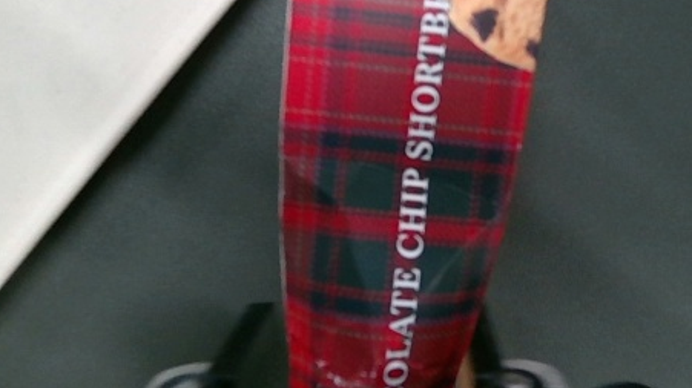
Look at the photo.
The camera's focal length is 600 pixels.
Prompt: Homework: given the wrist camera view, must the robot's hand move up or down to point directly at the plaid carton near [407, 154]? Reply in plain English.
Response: Looks like up.

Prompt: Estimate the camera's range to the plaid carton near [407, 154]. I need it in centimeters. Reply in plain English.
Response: It's 9.6 centimeters away.

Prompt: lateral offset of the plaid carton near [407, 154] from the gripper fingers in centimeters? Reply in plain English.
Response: It's 1.2 centimeters to the right.

